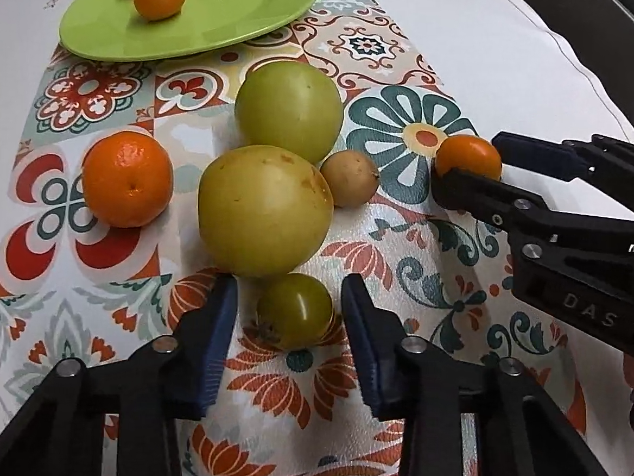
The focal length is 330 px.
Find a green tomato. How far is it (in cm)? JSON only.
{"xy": [293, 307], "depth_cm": 10.5}
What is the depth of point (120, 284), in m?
0.13
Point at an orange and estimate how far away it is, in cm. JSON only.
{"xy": [128, 168], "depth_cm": 11.7}
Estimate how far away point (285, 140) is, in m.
0.13
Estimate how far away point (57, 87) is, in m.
0.19
